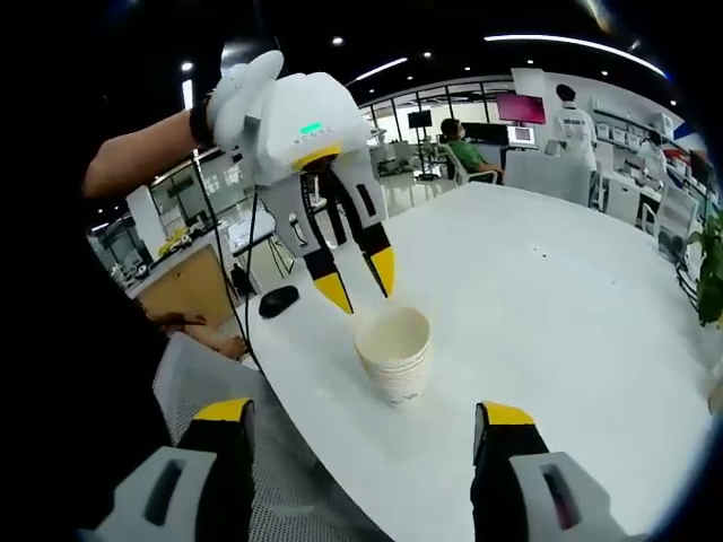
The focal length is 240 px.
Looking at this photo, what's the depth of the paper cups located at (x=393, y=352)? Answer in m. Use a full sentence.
The distance from the camera to the paper cups located at (x=393, y=352) is 0.221 meters.
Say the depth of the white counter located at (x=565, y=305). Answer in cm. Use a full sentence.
The range from the camera to the white counter located at (x=565, y=305) is 32.1 centimeters.
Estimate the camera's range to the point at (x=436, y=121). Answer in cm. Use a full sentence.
The point at (x=436, y=121) lies at roughly 437.1 centimeters from the camera.
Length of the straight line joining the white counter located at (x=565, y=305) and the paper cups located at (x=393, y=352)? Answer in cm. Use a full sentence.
The paper cups located at (x=393, y=352) lies at a distance from the white counter located at (x=565, y=305) of about 36.0 centimeters.
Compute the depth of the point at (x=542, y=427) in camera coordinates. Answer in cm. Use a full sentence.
The camera sees the point at (x=542, y=427) at a depth of 19.0 centimeters.
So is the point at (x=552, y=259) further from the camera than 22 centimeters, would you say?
yes
